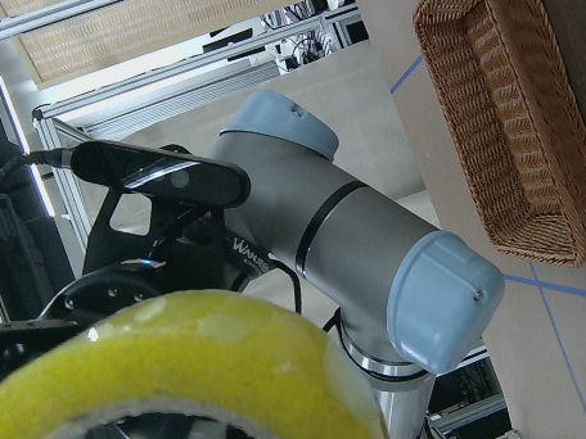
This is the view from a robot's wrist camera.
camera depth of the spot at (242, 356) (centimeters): 11.3
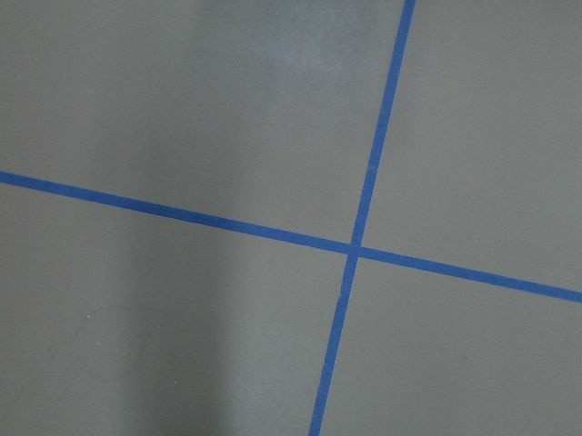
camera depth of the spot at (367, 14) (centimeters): 37.8
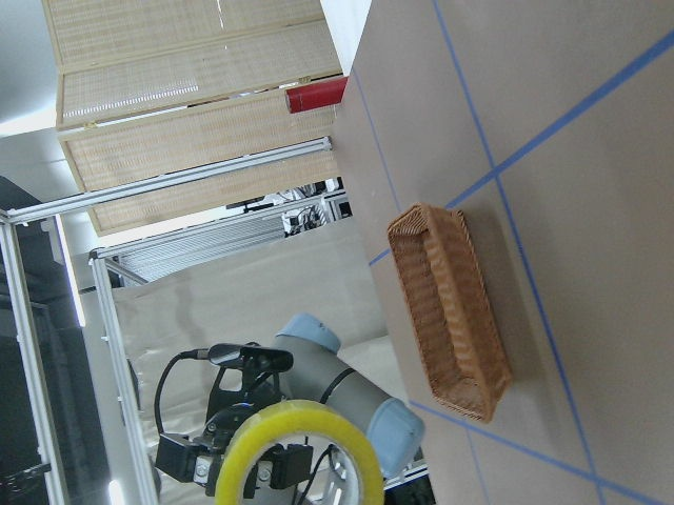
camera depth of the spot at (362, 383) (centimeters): 70.6
